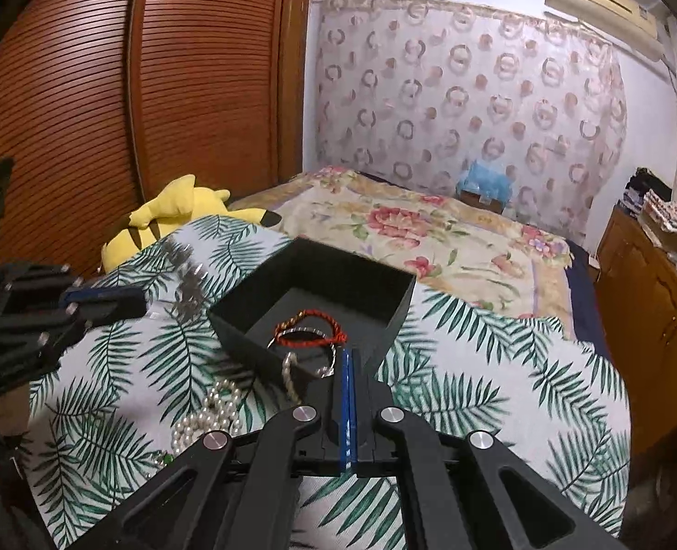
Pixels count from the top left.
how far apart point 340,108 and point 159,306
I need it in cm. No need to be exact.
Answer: roughly 216 centimetres
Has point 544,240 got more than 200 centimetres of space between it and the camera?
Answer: no
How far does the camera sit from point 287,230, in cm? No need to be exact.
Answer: roughly 97 centimetres
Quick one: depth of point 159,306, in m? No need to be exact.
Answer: roughly 0.29 metres
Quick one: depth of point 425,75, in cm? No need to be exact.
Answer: roughly 153 centimetres
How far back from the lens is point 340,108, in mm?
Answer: roughly 1960 millimetres
